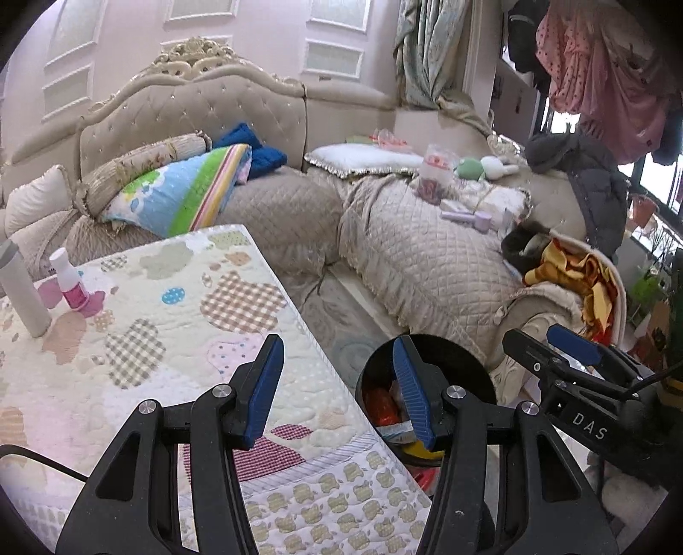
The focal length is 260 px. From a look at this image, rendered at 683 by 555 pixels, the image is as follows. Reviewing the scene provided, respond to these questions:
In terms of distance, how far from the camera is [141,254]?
0.434 meters

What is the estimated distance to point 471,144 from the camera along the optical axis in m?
1.261

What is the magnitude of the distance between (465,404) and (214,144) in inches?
58.71

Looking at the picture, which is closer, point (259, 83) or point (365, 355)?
point (365, 355)

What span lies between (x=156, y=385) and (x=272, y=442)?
0.156m

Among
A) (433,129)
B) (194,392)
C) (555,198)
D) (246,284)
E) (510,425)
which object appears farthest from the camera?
(433,129)

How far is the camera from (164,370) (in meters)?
0.259

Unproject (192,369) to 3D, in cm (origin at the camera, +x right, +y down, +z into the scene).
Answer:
(-17.6, 10.9, 27.1)

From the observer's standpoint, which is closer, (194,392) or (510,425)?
(510,425)

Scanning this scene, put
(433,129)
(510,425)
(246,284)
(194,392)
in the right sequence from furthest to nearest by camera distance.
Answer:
(433,129) > (246,284) > (194,392) > (510,425)

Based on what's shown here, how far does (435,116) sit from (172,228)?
1673mm

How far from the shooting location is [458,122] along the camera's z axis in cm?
129.4

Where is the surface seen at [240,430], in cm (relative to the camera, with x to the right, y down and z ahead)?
(-3.0, 4.6, 6.7)

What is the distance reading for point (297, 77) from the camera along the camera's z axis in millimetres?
1402

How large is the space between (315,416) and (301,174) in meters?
1.362

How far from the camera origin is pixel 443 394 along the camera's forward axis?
3.12 inches

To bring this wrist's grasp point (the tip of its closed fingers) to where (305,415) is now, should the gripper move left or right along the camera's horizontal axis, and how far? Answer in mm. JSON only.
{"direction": "left", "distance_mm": 35}

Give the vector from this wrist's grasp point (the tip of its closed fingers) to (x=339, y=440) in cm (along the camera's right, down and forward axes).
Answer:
(0.1, 12.9, 10.1)

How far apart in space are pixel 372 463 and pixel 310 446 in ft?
0.211

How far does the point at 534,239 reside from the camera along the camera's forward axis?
25.65 inches

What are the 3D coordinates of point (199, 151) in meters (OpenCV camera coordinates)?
(-0.645, -0.596, 1.005)

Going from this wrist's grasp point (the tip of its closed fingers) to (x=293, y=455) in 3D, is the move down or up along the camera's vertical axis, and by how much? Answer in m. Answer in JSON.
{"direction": "down", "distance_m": 0.137}

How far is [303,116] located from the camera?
1.448 metres

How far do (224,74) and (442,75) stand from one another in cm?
133.9

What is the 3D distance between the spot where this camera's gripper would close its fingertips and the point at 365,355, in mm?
836

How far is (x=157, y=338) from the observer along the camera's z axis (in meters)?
0.293
